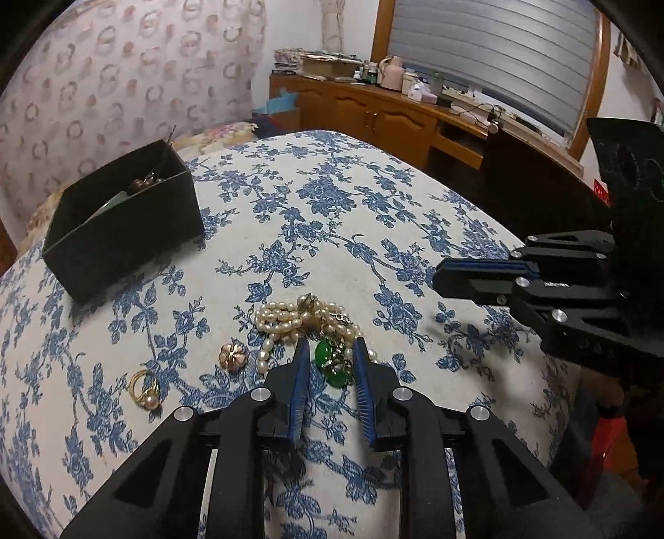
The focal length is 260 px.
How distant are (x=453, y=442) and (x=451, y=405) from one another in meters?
0.066

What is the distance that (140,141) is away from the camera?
1269 millimetres

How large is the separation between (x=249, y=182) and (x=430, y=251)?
0.192 metres

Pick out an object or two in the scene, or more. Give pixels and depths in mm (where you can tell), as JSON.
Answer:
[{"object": "black box", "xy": [124, 241], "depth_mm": 134}, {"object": "pearl necklace", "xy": [286, 317]}, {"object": "green stone pendant", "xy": [322, 353], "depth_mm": 129}, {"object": "cluttered wooden sideboard", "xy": [394, 120], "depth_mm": 1135}]

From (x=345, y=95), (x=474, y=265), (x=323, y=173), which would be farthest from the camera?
(x=345, y=95)

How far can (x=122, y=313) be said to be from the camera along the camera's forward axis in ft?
0.428

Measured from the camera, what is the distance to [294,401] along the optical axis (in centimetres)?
7.8

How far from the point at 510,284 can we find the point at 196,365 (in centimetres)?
16.9

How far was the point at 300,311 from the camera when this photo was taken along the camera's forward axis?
14.1 centimetres

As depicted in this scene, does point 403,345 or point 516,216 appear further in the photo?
point 516,216

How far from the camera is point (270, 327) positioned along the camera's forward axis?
13.6cm

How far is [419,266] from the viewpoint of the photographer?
0.609 ft

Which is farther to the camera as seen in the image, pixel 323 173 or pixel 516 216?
pixel 516 216

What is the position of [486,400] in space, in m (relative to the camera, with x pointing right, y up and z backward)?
(0.093, -0.071, -0.121)

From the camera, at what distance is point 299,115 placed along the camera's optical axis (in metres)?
1.566

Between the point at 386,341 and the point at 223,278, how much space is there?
0.112 m

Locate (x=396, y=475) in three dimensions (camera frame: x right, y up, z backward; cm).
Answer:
(3.2, -9.4, -9.4)

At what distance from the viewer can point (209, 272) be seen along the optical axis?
16.2 cm
